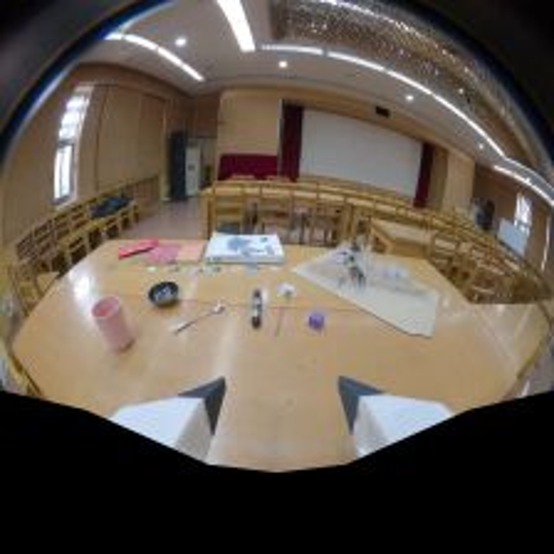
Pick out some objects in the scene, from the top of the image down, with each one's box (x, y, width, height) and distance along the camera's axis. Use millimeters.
white projector screen: [299, 109, 124, 89], 5675 mm
black speaker: [171, 131, 17, 72], 4515 mm
wooden chair: [213, 185, 37, 50], 2319 mm
wooden chair: [257, 190, 37, 52], 2526 mm
wooden chair: [299, 190, 47, 55], 2698 mm
wooden chair: [425, 232, 37, 47], 1315 mm
beige board: [292, 252, 148, 84], 605 mm
black bowl: [148, 282, 30, 25], 559 mm
pink cup: [92, 297, 42, 52], 376 mm
purple cube: [309, 312, 15, 17], 505 mm

